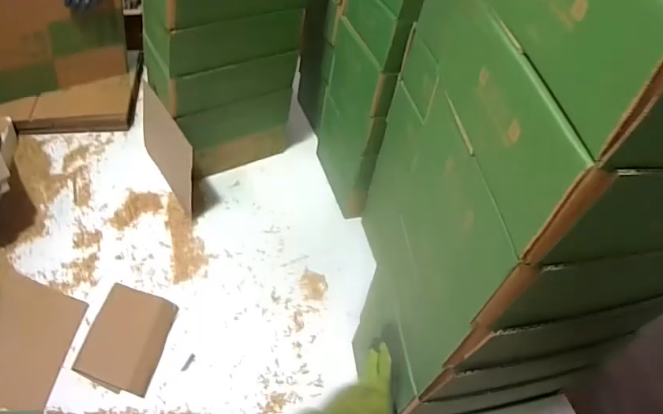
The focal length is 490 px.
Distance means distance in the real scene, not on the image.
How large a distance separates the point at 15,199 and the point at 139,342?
1.409 ft

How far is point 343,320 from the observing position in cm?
82.5

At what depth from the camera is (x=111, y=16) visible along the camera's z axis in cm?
98.1

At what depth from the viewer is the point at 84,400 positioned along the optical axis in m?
0.658

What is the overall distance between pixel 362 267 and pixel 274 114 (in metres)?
0.352

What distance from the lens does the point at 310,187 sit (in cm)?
103.3

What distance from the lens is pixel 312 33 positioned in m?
0.981

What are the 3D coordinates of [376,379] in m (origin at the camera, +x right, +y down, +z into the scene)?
(0.047, 0.195, 0.519)

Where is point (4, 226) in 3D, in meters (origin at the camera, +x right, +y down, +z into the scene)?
(-0.668, 0.059, 0.823)

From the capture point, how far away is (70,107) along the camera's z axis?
1.008 metres

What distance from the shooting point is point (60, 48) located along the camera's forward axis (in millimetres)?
965

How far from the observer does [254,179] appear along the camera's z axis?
40.08 inches

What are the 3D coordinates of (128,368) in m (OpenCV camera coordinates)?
(-0.326, 0.263, 0.697)

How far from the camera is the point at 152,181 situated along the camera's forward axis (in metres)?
0.967
